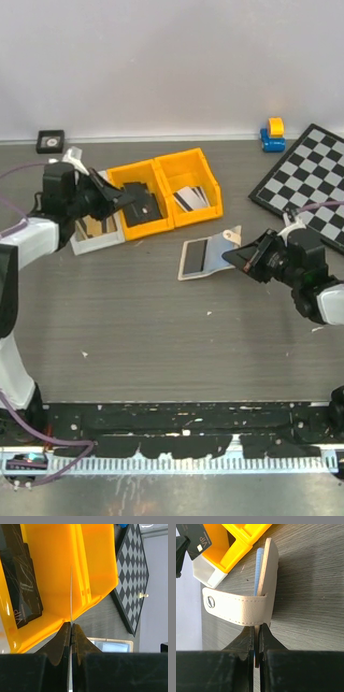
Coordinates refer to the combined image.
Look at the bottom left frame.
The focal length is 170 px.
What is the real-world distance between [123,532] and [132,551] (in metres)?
0.082

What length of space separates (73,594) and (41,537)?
8.6 cm

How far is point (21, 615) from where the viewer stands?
21.9 cm

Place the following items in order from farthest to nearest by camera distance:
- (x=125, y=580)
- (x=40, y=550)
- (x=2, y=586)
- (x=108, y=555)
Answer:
(x=125, y=580), (x=108, y=555), (x=40, y=550), (x=2, y=586)

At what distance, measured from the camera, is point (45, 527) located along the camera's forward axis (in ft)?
0.689

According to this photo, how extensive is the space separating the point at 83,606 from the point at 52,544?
0.091m

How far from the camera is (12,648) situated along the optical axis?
0.138m

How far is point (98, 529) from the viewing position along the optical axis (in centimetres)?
29.7

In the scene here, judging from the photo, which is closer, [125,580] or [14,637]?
[14,637]

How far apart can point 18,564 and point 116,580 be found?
18.4cm

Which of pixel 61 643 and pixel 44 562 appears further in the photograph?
pixel 44 562

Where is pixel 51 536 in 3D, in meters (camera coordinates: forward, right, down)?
(0.211, -0.041, -0.090)

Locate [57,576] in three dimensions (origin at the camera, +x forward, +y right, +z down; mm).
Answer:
(229, -36, -43)

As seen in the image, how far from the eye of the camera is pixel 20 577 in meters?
0.217

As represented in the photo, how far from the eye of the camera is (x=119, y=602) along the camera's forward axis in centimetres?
49.9

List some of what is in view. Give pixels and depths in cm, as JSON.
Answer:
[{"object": "yellow bin", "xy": [96, 557], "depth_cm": 31.9}]

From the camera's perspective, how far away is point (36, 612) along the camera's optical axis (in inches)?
9.60

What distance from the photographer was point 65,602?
23.9cm
